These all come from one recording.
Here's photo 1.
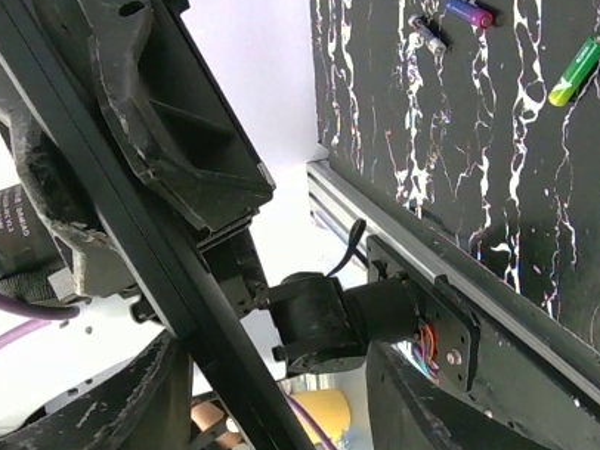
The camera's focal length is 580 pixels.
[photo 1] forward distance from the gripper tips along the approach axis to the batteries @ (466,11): 29.0 centimetres
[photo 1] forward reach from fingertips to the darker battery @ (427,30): 33.2 centimetres
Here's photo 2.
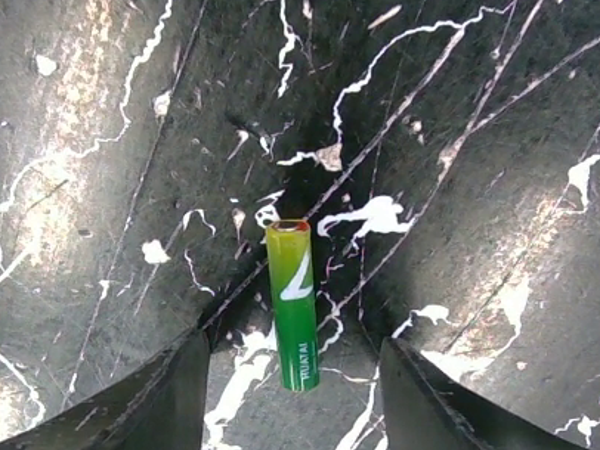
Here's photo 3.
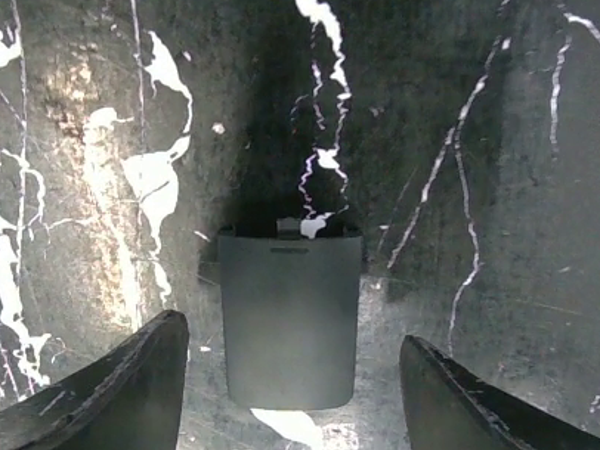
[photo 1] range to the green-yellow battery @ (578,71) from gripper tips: 24.3 centimetres
